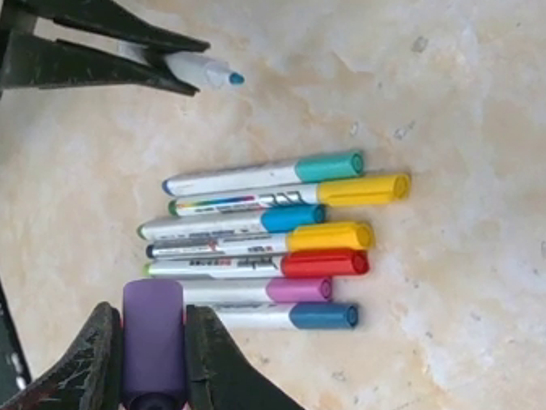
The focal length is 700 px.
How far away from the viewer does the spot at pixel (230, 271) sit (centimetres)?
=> Estimated at 36.1 centimetres.
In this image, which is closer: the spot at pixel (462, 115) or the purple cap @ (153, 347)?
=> The purple cap @ (153, 347) is closer.
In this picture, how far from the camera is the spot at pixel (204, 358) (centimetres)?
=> Depth: 10.8 centimetres.
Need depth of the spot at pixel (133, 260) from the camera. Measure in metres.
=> The depth is 0.422 metres.
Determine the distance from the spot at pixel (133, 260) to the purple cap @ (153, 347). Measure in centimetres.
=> Best guess: 29.6 centimetres.
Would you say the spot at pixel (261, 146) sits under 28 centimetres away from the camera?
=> No.
